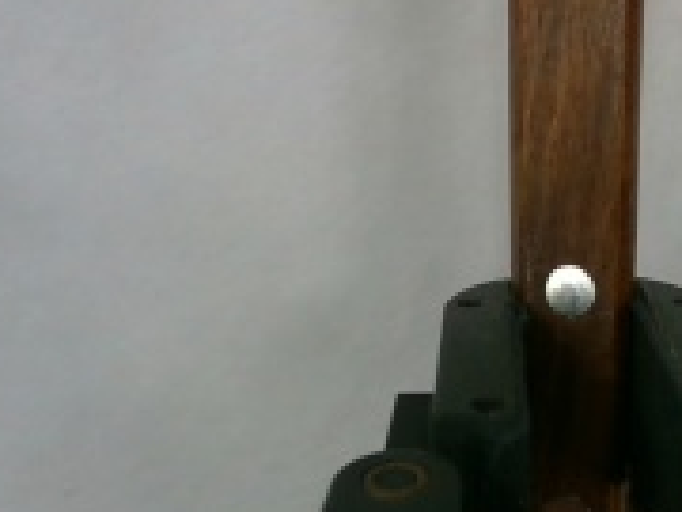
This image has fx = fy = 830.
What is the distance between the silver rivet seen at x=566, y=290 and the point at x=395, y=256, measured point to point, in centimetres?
Estimated: 4.3 cm.
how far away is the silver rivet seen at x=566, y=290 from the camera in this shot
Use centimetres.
That's 8.5 cm.
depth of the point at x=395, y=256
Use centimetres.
Its depth is about 12.5 cm.
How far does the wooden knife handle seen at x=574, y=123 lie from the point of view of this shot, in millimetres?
81 mm from the camera.
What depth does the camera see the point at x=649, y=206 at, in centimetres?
Approximately 12.2 cm.
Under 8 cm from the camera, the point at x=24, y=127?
nope
